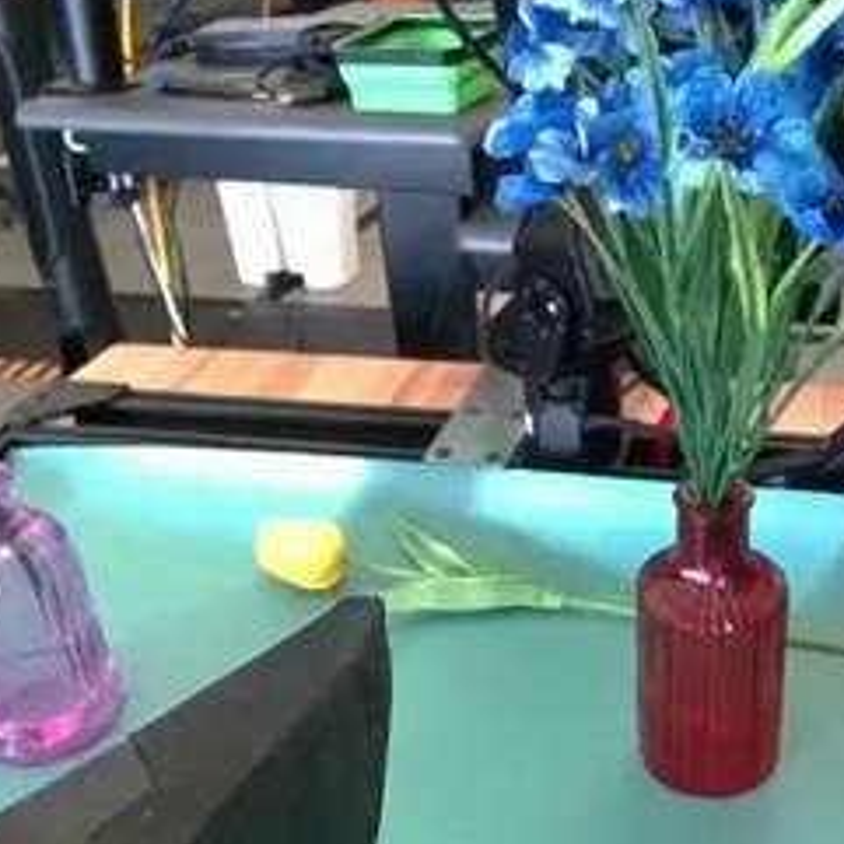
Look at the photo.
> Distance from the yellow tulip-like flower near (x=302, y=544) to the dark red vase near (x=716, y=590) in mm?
Around 247 mm.
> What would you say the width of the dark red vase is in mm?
roughly 54 mm
